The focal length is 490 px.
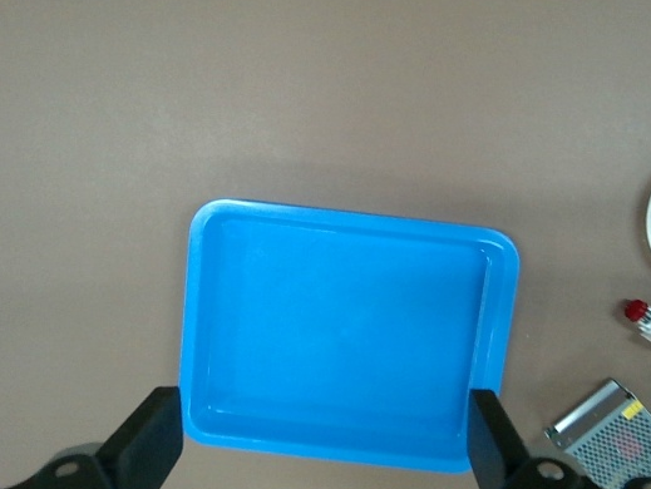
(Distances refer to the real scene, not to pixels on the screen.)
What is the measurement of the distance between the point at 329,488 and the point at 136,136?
44.5 cm

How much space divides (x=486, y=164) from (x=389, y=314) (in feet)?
0.621

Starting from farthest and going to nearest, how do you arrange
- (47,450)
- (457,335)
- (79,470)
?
(47,450)
(457,335)
(79,470)

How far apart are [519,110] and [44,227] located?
52.1 cm

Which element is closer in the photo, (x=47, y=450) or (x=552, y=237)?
(x=552, y=237)

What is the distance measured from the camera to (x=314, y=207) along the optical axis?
0.518 metres

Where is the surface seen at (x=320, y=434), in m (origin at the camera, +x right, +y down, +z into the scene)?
(-0.005, 0.208, 0.538)

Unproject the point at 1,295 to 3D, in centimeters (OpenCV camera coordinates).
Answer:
(-35.5, 5.5, 55.4)

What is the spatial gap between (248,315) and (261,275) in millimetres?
47

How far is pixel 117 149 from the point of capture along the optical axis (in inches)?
20.58

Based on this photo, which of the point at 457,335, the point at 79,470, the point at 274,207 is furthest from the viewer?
the point at 457,335

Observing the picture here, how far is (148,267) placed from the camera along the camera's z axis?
539 mm

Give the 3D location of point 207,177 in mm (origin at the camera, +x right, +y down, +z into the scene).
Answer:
(-124, -71, 520)

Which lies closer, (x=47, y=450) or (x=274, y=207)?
(x=274, y=207)

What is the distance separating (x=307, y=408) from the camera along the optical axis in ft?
1.796

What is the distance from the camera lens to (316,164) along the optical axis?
0.511 metres

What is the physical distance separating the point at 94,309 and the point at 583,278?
53.5 centimetres

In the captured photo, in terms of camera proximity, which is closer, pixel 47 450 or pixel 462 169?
pixel 462 169

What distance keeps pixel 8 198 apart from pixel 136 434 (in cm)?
51.4

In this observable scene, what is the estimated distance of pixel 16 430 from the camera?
1.886ft

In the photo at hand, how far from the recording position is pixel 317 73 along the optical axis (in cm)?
49.8

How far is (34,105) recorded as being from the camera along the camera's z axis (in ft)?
1.712

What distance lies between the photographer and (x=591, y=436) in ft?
1.625
